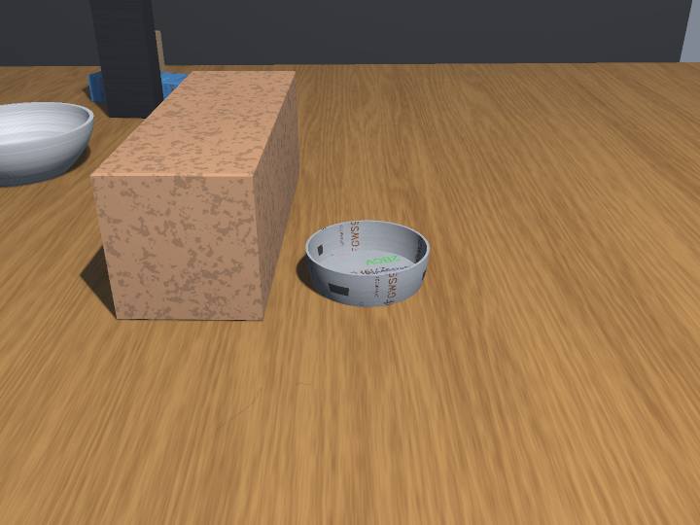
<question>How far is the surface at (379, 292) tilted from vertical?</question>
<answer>Approximately 9°</answer>
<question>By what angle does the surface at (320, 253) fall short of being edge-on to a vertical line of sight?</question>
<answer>Approximately 11°</answer>
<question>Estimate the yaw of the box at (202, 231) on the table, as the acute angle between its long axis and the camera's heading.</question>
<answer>Approximately 2°</answer>
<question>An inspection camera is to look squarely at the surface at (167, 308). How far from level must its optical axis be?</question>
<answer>Approximately 0°</answer>
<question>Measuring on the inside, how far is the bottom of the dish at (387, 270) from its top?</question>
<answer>Approximately 0.014 metres</answer>
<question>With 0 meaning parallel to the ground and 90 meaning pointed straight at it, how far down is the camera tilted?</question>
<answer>Approximately 28°</answer>
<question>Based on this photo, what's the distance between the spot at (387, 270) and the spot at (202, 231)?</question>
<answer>Approximately 0.090 metres</answer>
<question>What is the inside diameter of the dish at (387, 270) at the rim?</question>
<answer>Approximately 0.052 metres</answer>
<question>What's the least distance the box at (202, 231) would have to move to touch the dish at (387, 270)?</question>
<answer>Approximately 0.015 metres</answer>
